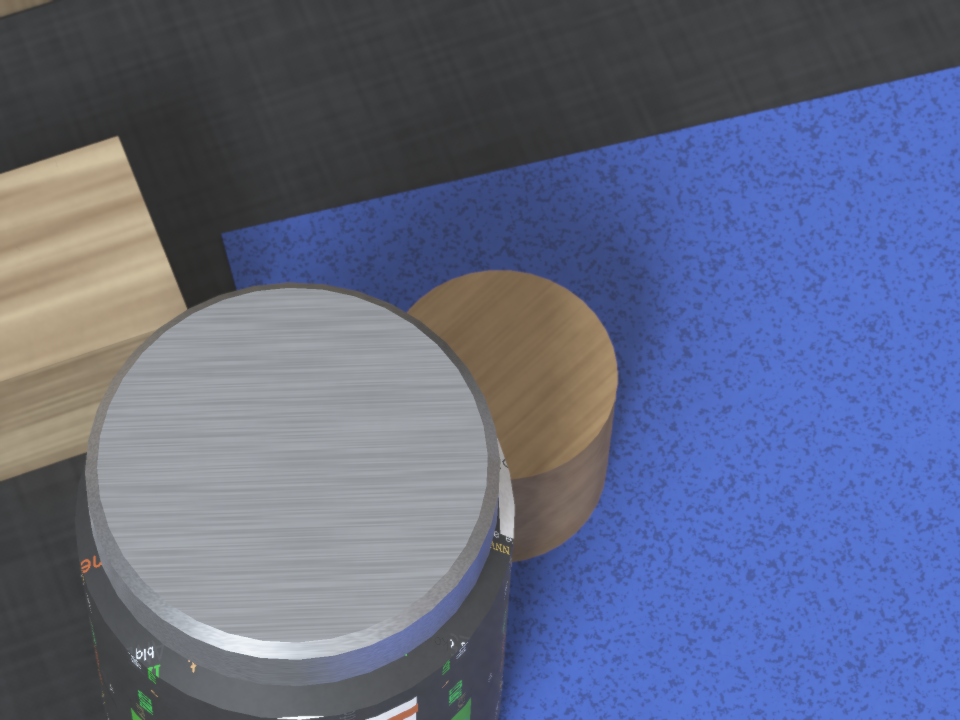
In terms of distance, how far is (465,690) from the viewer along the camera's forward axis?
644 mm

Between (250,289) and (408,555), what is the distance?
5.3 cm

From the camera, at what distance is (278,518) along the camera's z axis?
611 mm

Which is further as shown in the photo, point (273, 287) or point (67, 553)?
point (67, 553)

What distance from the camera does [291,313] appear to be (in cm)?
62.7

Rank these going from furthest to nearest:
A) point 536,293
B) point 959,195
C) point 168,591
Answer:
point 959,195, point 536,293, point 168,591

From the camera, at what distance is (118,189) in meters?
0.70

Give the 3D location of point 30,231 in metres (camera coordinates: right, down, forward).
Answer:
(-0.080, -0.023, 0.701)

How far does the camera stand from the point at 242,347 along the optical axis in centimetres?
62.4

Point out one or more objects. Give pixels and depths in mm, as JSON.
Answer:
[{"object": "jar", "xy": [296, 518], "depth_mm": 611}]

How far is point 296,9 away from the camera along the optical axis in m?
0.77

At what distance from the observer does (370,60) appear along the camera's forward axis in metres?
0.76

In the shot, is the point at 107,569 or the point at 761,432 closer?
the point at 107,569

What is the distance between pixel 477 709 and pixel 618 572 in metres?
0.06

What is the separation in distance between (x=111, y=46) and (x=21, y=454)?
92 millimetres

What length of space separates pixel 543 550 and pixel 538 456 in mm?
35

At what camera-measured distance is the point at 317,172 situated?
752 mm

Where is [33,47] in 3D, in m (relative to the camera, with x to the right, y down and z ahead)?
(-0.086, -0.060, 0.763)
